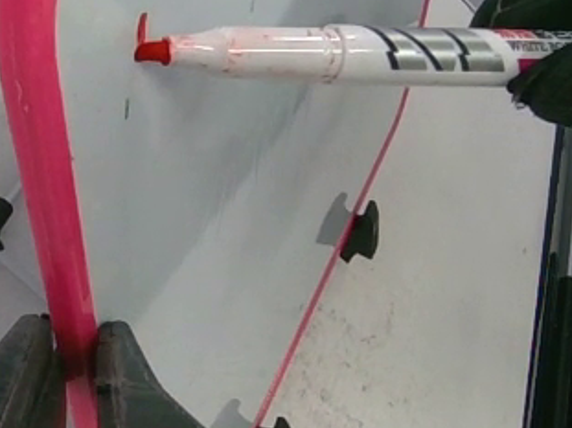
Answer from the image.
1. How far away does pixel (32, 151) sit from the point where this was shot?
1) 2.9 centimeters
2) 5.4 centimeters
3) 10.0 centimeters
3
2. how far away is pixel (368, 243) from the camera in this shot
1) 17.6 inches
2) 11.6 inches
1
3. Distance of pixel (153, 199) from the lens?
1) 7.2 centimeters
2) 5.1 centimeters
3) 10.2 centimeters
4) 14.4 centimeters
4
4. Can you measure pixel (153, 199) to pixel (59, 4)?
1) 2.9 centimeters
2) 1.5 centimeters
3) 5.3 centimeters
3
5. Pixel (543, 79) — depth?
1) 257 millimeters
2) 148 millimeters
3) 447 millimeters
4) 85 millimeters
2
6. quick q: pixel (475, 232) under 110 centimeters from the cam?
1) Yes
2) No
1
